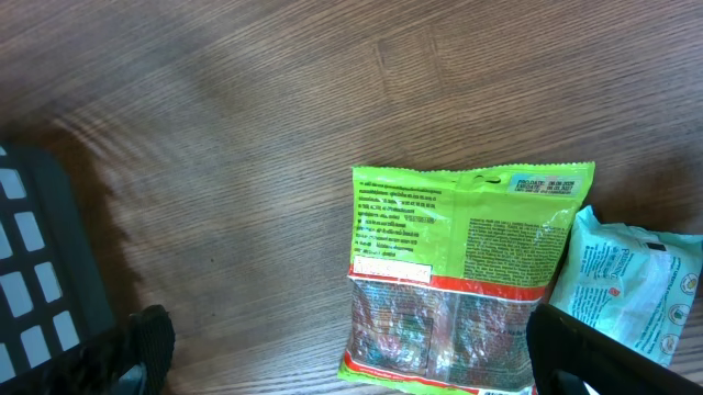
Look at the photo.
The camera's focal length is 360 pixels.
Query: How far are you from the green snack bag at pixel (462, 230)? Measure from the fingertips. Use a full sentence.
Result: Distance from the claw tips to the green snack bag at pixel (462, 230) is estimated at 5.6 inches.
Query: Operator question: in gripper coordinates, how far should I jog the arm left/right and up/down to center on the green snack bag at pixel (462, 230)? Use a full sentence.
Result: In the gripper's frame, pointing the fingers straight at the green snack bag at pixel (462, 230) calls for a shift of 2.7 inches to the right and 1.7 inches down.
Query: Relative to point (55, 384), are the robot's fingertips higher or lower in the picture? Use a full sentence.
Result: The robot's fingertips are higher in the picture.
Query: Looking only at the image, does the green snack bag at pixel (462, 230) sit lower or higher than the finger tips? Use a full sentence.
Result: The green snack bag at pixel (462, 230) is higher in the image.
